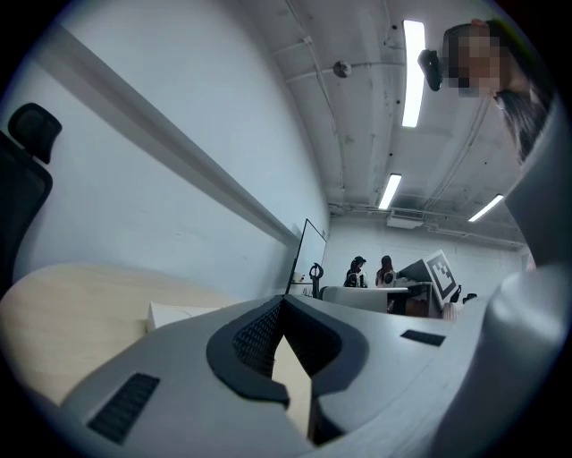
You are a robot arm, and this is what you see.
Measured from the camera, the point at (372,199) is 3.2 m away.
The range offset of the point at (253,294) beyond the point at (248,203) is 0.2 m.
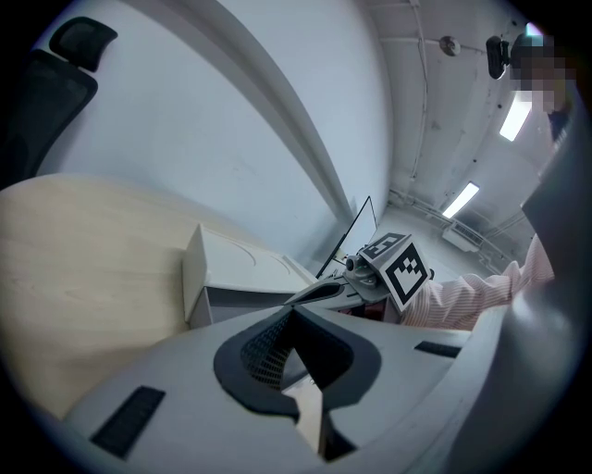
Measured from the camera, the point at (294,227) is 1.3 m away.
The range offset of the point at (216,192) beyond the point at (166,257) is 0.5 m.
